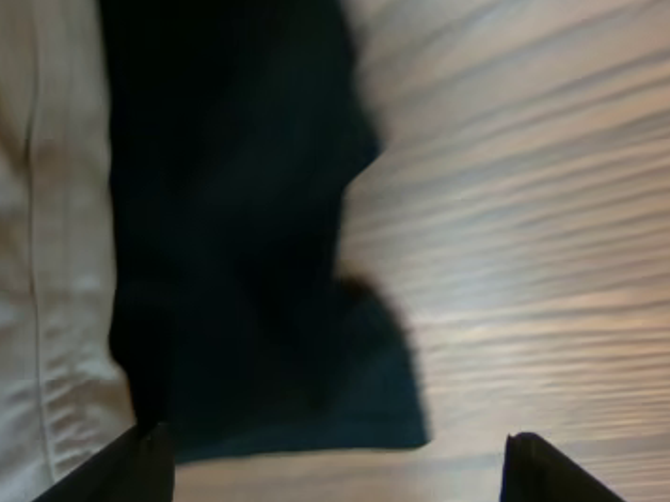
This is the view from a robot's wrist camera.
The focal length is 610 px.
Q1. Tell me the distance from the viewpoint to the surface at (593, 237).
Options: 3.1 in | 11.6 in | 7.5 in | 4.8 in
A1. 7.5 in

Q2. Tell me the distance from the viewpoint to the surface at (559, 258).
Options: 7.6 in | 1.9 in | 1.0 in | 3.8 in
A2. 7.6 in

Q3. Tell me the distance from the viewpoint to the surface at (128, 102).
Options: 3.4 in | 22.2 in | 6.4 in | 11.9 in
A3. 6.4 in

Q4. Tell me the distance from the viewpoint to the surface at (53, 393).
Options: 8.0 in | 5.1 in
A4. 8.0 in

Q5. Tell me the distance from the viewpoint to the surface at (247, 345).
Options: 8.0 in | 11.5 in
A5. 8.0 in

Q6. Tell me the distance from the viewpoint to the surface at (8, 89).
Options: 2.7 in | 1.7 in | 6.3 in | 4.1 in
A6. 6.3 in

